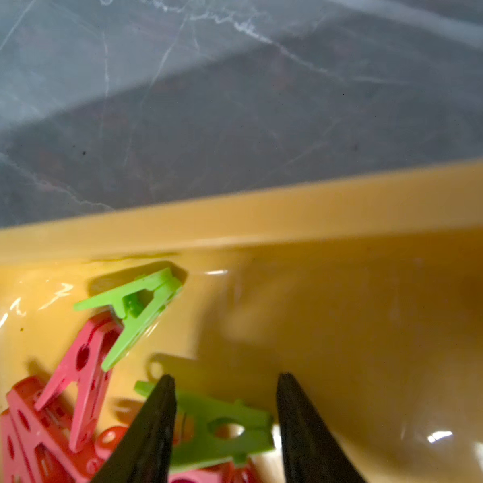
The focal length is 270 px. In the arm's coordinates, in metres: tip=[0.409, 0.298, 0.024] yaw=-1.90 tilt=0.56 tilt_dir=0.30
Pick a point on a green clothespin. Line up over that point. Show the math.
Green clothespin: at (221, 431)
Spot straight below the gripper: (225, 378)
Error right in the image ≈ 0.000 m
Error up in the image ≈ -0.018 m
Image right, in the arm's axes = (cos(yaw), sin(yaw)) = (cos(-1.90), sin(-1.90)) = (-0.323, -0.946)
Image up, in the arm's axes = (-sin(yaw), cos(yaw)) = (0.946, -0.323)
Move = error right × image right + error up × image up = 0.000 × (-0.323, -0.946) + (-0.018) × (0.946, -0.323) = (-0.017, 0.006) m
New position = tip + move = (0.409, 0.298) + (-0.017, 0.006) = (0.392, 0.304) m
Length of the move = √((-0.017)² + 0.006²) = 0.018 m
Lined up to begin with (within 0.02 m)? 0.018 < 0.02, so yes
